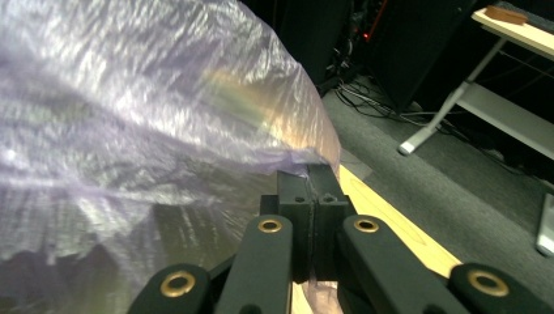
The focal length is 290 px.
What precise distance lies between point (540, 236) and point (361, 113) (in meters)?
1.067

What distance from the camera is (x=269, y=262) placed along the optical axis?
0.198 ft

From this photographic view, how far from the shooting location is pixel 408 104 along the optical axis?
1.607 metres

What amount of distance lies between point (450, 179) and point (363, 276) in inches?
68.56

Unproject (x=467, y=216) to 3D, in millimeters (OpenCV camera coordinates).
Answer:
(931, 291, 1377)

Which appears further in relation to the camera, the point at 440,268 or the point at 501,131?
the point at 501,131

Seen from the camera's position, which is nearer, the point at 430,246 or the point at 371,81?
the point at 430,246

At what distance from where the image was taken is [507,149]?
172.9cm

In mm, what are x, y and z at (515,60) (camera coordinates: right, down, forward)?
(1266, -508, 1493)

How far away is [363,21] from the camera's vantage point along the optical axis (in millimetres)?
1777

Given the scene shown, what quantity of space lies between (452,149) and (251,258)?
6.569ft

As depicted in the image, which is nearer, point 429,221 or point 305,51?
point 429,221

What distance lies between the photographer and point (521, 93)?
5.057 ft

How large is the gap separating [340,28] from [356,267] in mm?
1657

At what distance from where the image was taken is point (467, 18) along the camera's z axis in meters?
1.277

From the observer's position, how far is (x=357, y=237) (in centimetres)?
6.9

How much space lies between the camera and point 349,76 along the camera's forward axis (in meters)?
1.907

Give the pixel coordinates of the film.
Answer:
(162,98)
